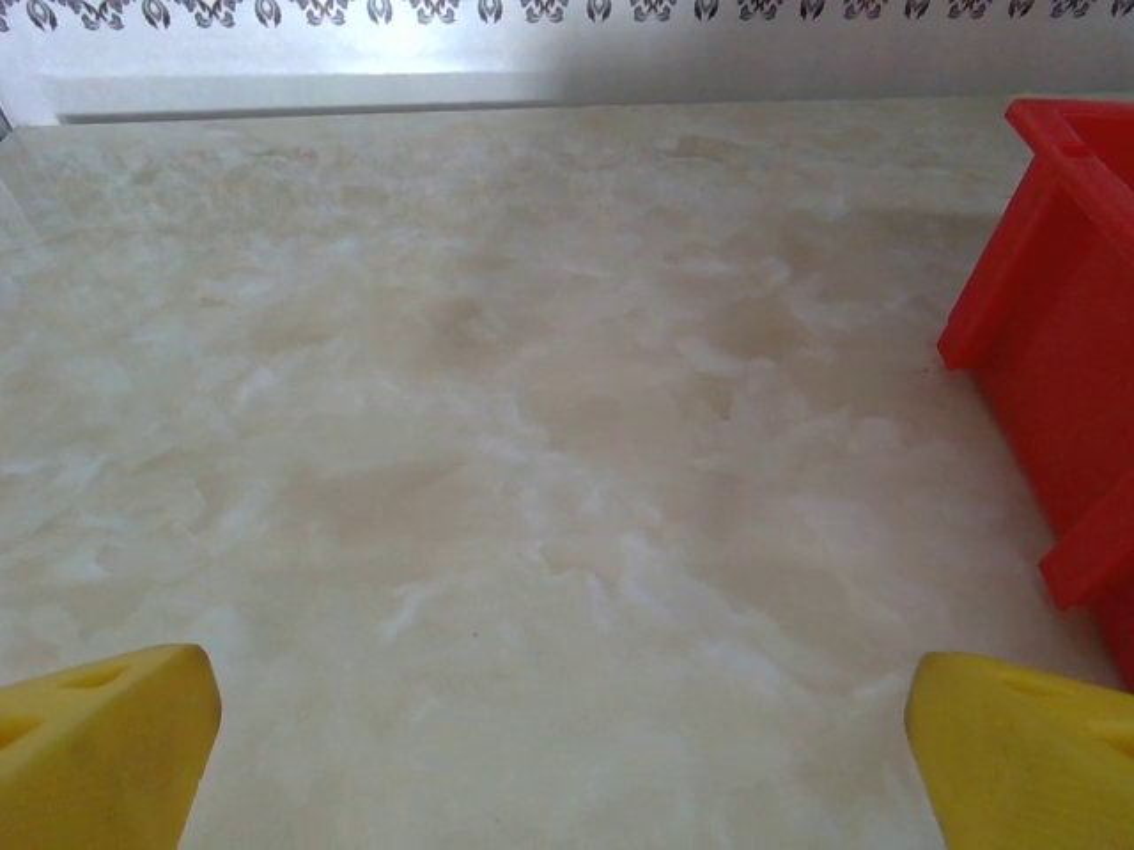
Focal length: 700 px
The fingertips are 2.8 inches off the table.
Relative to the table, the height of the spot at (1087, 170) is 3.1 inches.
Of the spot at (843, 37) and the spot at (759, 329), the spot at (843, 37) is higher.
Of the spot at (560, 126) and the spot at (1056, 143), the spot at (1056, 143) is higher.
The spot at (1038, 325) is 1.4 inches above the table.
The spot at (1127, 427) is 1.7 inches above the table.
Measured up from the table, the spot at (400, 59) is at 0.7 inches.
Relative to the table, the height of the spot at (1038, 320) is 1.4 inches.
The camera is 6.5 inches above the table.
